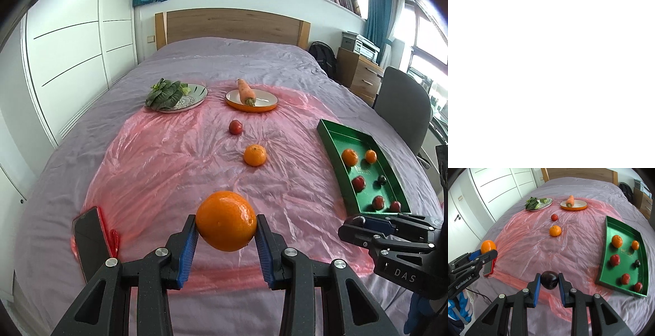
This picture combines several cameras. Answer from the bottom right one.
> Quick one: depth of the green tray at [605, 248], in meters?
0.190 meters
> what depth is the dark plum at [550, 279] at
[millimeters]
103 millimeters
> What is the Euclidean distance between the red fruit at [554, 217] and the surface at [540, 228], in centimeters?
8.3 centimeters
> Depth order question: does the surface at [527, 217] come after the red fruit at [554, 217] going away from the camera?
Yes
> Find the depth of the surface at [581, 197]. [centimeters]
48.1 centimeters
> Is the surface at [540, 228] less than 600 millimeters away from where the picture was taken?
Yes
